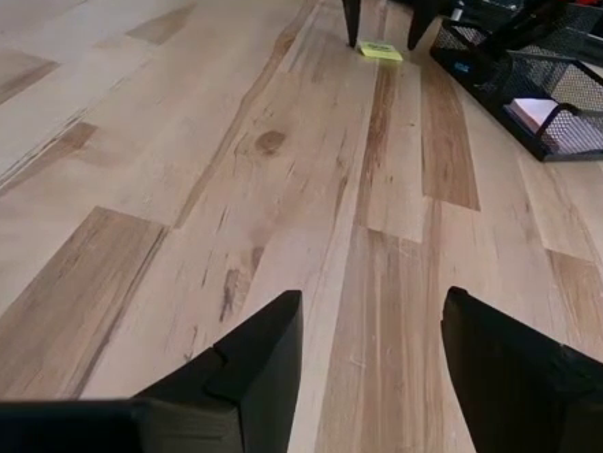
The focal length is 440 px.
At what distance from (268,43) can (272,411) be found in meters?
0.41

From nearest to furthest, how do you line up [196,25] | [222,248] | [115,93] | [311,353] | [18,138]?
[311,353], [222,248], [18,138], [115,93], [196,25]

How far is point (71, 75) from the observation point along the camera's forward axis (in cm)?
31.7

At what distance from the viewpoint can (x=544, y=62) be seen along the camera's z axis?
42.7 centimetres

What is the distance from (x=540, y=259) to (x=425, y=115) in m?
0.17

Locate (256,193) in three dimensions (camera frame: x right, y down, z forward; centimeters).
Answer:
(-2.6, -1.9, 26.7)

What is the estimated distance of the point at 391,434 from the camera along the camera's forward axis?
178 millimetres

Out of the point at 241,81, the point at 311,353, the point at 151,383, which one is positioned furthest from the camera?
the point at 241,81

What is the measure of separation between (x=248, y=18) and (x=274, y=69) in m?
0.11

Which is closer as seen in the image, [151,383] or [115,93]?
[151,383]

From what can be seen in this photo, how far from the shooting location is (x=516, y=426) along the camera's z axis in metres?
0.07

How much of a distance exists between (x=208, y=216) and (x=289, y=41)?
263 mm

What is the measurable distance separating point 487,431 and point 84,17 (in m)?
0.43

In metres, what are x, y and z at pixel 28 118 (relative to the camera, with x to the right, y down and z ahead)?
(-0.161, -0.064, 0.275)

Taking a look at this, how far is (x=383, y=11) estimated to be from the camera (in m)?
0.57

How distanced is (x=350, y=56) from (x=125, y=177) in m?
0.28

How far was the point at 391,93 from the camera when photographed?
0.40m

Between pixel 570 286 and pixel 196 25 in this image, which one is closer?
pixel 570 286

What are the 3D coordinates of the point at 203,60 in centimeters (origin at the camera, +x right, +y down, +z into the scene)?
(-8.0, -13.6, 37.2)

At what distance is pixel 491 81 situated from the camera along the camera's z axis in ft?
1.41

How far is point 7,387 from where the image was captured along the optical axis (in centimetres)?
16.5

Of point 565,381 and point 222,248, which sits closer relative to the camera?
point 565,381

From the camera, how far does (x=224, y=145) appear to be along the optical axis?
29.5cm
